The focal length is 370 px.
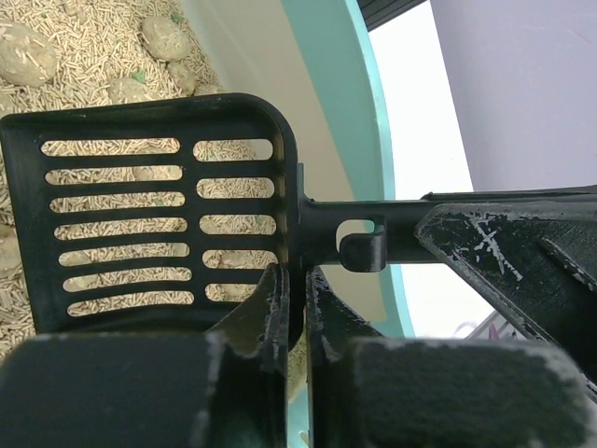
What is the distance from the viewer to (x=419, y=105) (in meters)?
0.561

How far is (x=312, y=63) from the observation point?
25.6 cm

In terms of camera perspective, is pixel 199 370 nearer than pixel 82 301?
Yes

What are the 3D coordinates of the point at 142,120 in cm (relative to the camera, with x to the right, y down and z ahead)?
(-6.2, -4.3, 14.5)

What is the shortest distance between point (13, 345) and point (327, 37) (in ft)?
0.840

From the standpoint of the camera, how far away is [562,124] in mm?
573

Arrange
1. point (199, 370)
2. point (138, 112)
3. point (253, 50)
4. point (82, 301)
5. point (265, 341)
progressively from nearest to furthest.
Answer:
point (199, 370)
point (265, 341)
point (138, 112)
point (82, 301)
point (253, 50)

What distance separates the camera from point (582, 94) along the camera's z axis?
0.548 metres

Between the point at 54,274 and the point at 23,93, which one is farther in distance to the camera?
the point at 23,93

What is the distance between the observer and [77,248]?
160mm

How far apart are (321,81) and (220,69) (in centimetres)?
10.9

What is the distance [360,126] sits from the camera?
0.795 feet

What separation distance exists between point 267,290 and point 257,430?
0.171 ft

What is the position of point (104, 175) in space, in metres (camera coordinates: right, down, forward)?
(-0.123, -0.033, 0.230)

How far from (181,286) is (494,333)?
0.607 metres

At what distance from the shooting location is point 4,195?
0.197 m

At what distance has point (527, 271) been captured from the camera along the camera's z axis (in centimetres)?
11.0

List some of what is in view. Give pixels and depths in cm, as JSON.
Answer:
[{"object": "scoop", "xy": [159, 117], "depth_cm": 14.3}]
